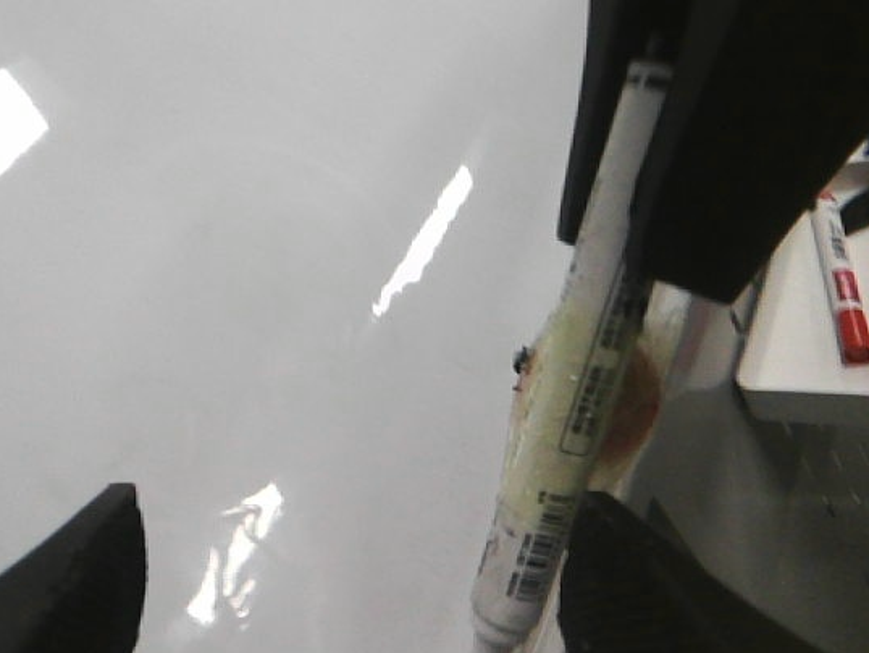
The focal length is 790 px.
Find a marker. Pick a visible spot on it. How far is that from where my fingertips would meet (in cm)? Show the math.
Where the fingertips would meet: pixel (353, 543), depth ≈ 11.6 cm
Marker: pixel (566, 393), depth ≈ 14.7 cm
Forward = object depth - fingertip depth = 14.7 - 11.6 = 3.1 cm
Right of the fingertips ≈ 3.9 cm
Down from the fingertips ≈ -1.9 cm
Total distance = sqrt(forward^2 + right^2 + down^2) = sqrt(3.1^2 + 3.9^2 + (-1.9)^2) = 5.3 cm
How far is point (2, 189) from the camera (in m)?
0.268
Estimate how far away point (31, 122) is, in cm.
28.2
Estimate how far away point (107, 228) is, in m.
0.272
